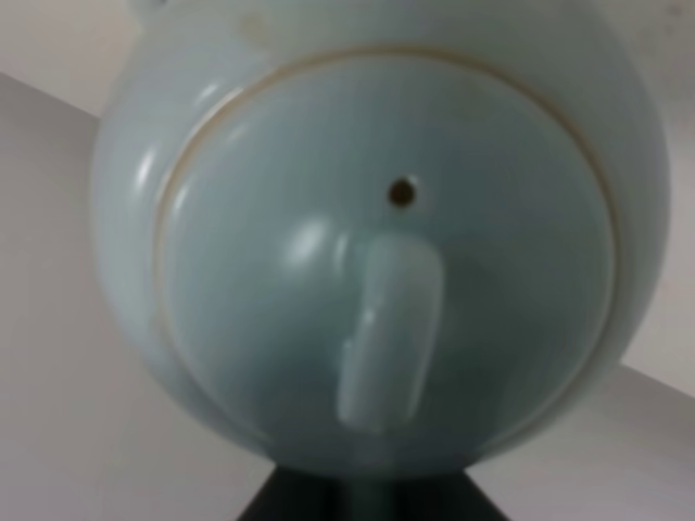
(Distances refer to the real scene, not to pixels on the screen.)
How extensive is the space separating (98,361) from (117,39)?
200mm

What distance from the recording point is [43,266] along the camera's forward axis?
43.1 centimetres

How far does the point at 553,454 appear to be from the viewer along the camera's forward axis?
1.329ft

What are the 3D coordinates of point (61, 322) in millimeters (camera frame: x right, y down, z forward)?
(-185, 37, 422)

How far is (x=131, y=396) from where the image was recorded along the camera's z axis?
1.350ft

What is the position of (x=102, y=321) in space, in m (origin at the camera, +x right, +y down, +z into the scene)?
(-0.160, 0.036, 0.423)

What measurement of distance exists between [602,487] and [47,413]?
339mm

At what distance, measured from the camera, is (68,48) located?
35.4 cm

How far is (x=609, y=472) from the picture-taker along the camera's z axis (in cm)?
40.2

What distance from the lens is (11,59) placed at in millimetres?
408

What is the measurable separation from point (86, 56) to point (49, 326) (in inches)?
6.75

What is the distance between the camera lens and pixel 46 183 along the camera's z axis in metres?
0.445

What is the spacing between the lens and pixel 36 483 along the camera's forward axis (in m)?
0.396

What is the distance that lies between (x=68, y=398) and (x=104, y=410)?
0.023 meters

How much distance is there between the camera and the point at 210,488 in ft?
1.311

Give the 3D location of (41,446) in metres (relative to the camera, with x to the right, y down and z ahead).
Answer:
(-0.187, 0.109, 0.401)

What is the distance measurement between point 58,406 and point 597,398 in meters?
0.332

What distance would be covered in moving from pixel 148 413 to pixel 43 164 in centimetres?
18.3
